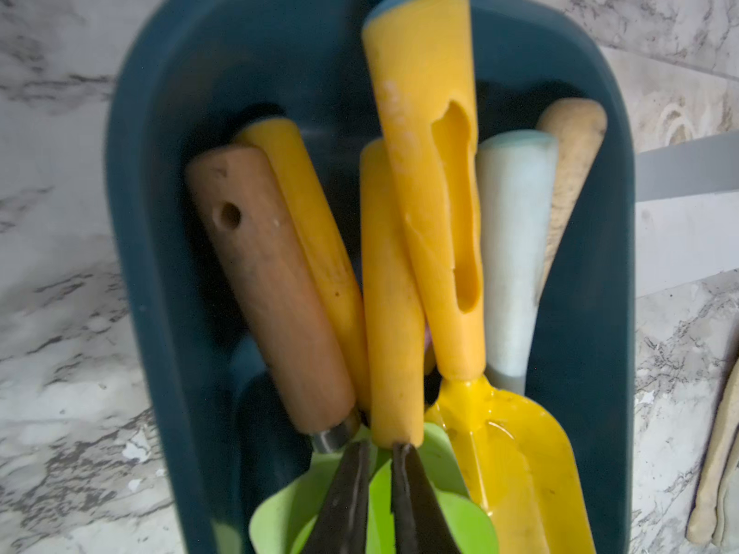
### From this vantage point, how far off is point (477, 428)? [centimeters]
11.2 centimeters

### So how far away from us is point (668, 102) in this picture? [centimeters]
21.8 centimeters

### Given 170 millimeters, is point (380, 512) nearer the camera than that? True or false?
True

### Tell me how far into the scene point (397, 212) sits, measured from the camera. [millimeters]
93 millimeters

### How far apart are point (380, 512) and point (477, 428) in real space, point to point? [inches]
1.8 inches

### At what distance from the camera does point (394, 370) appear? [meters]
0.094 meters

